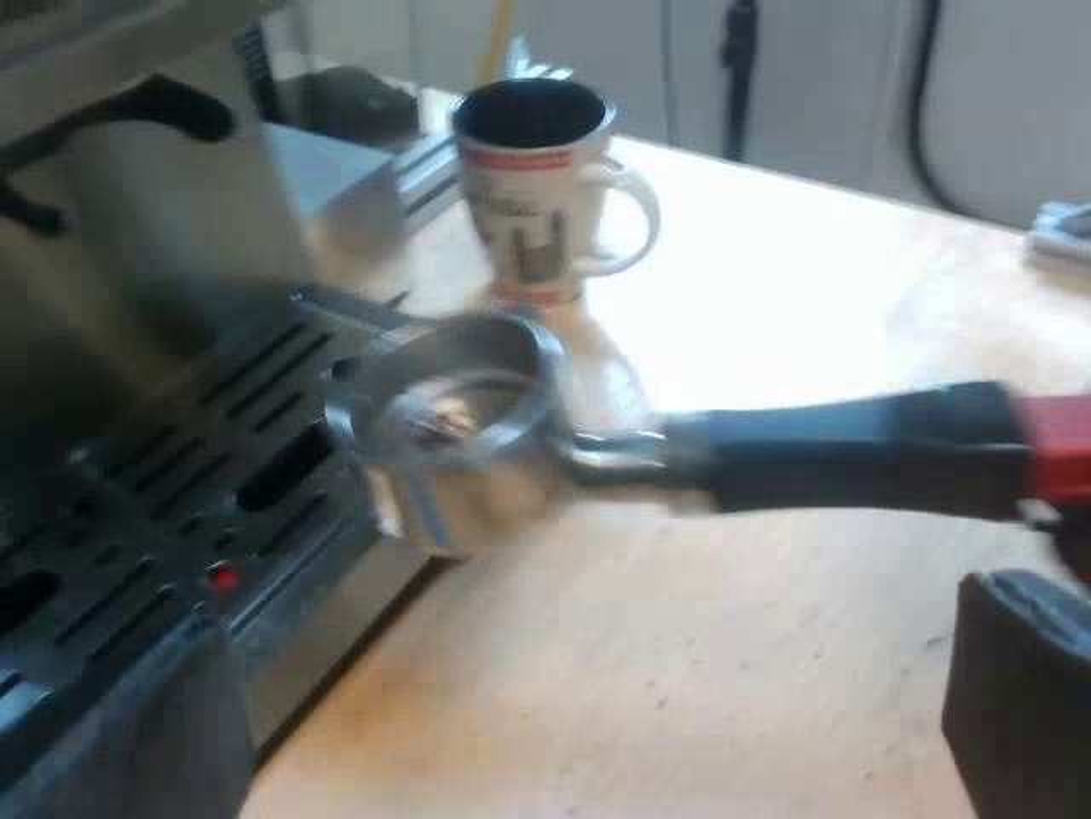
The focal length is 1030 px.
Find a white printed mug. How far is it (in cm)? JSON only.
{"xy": [536, 166], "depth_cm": 47.9}
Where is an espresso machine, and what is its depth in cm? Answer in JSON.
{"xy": [198, 563], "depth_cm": 35.3}
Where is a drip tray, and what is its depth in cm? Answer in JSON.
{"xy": [217, 499], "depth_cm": 37.7}
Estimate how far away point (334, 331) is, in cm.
44.6
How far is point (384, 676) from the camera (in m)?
0.38
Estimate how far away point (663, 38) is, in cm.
133.7
